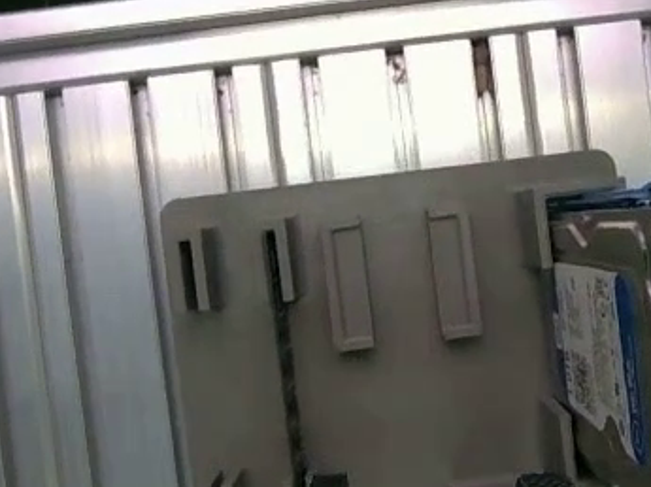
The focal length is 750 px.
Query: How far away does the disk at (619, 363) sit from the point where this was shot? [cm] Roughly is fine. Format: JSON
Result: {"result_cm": 23}
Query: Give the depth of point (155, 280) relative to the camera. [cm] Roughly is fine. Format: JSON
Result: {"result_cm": 35}
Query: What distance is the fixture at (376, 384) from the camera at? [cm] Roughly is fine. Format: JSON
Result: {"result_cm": 34}
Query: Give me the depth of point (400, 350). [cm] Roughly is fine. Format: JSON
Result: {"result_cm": 34}
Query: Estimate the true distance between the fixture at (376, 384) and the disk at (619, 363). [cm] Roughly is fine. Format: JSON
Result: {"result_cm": 13}
